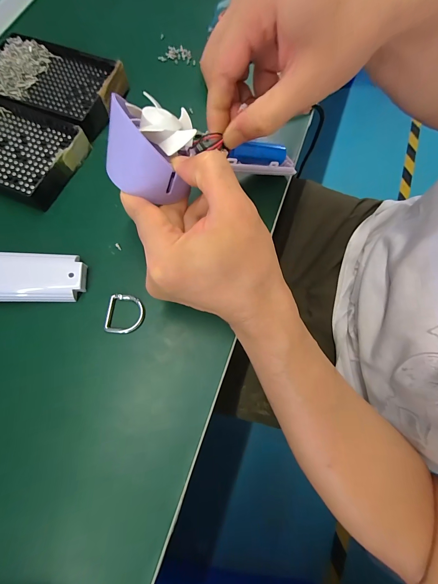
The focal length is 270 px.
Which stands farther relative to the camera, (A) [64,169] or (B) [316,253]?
(B) [316,253]

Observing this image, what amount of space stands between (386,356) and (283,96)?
272 millimetres

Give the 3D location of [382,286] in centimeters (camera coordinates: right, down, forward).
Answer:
(19.1, -0.7, 31.6)

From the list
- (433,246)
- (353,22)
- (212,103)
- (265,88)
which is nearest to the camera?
(353,22)

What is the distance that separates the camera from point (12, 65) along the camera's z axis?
0.290m

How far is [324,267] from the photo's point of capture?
0.401 m

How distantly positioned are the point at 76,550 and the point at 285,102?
1.164ft

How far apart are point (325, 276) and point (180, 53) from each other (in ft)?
1.129

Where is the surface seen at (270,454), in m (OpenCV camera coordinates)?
(0.179, 0.566, 0.940)

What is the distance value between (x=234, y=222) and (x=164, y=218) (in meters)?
0.048

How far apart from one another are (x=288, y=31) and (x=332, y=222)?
11.98 inches

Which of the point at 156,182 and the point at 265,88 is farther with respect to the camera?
the point at 265,88

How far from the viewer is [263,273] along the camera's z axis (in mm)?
171

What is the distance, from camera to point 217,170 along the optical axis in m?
0.162

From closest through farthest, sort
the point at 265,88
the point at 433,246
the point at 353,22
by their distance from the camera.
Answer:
1. the point at 353,22
2. the point at 265,88
3. the point at 433,246

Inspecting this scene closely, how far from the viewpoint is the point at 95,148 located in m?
0.287

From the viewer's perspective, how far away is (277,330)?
0.180 metres

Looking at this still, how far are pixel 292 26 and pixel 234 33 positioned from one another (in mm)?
34

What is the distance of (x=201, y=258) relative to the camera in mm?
155

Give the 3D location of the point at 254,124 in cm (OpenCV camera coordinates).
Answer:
(2.5, -11.6, 18.8)

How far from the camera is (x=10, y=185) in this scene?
25.5 cm

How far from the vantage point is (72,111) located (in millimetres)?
284

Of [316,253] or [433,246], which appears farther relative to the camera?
[316,253]
